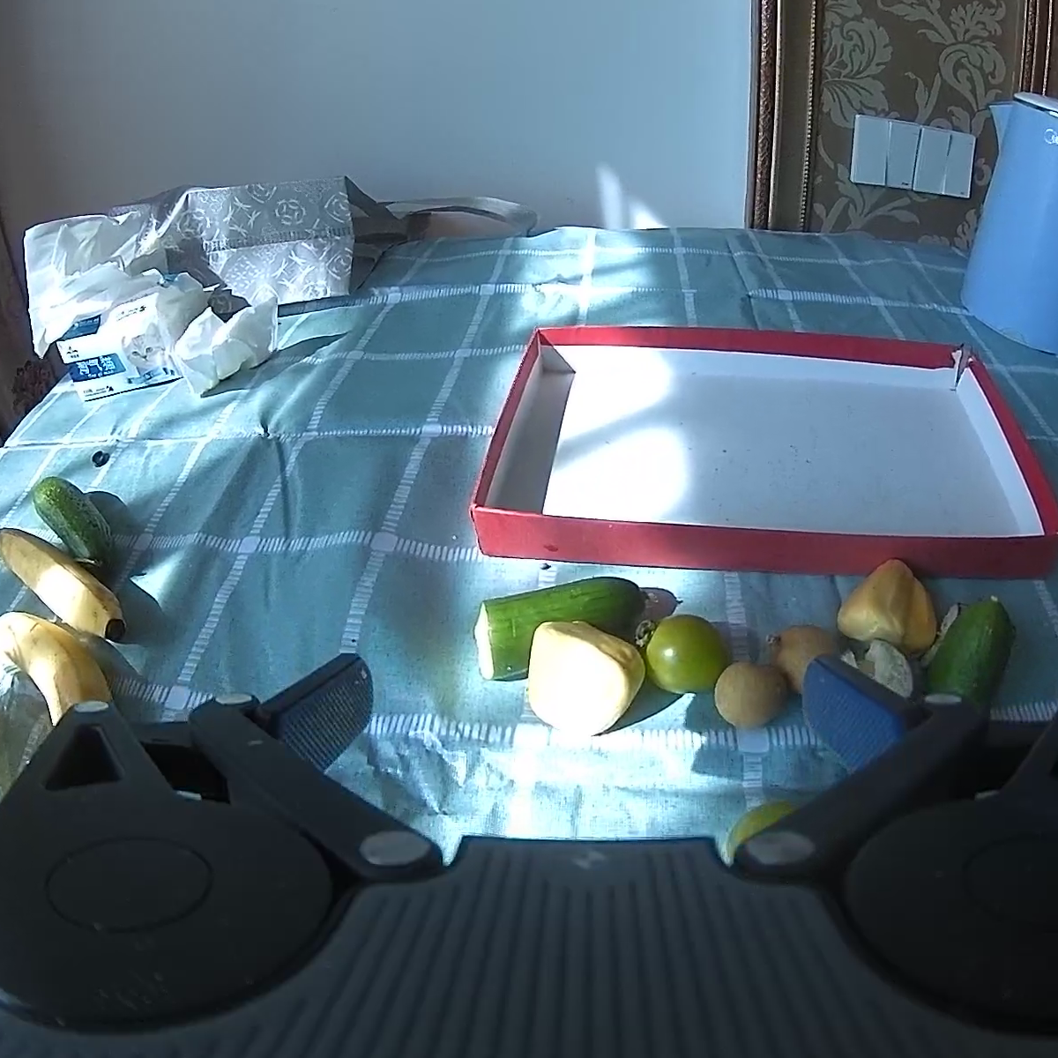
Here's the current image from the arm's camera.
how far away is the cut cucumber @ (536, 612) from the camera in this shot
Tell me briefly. Looks like 268 mm.
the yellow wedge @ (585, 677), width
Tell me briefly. 44 mm
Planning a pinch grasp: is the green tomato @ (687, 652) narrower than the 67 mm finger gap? yes
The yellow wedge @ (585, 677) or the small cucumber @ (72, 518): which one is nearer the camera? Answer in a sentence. That would be the yellow wedge.
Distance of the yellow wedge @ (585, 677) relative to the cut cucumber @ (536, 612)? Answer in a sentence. The distance is about 38 mm.
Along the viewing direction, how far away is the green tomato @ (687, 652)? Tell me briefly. Roughly 255 mm from the viewpoint.
